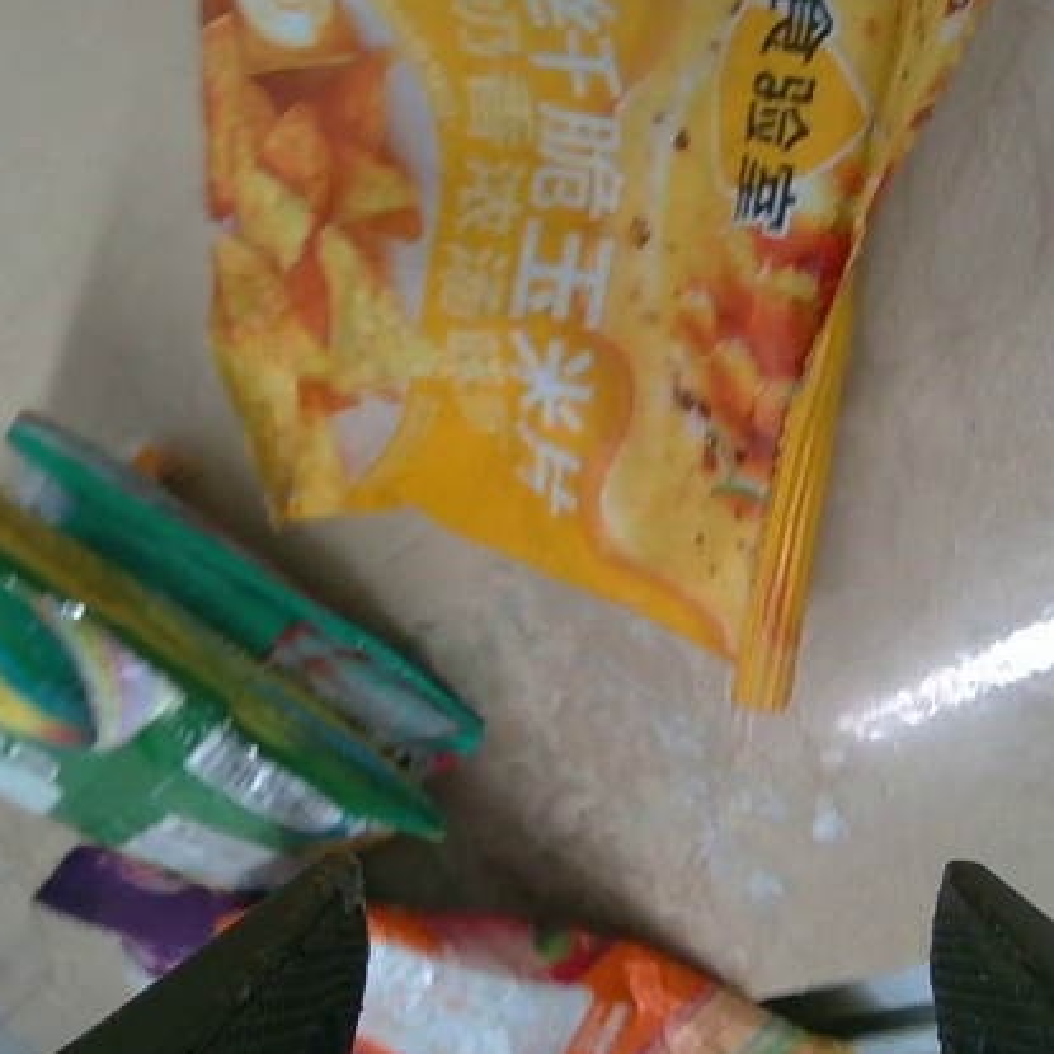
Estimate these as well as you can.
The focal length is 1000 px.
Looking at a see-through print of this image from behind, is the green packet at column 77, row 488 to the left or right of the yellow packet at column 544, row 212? right
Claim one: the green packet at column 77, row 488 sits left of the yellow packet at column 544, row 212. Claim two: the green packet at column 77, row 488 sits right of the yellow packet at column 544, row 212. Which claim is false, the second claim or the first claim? the second claim
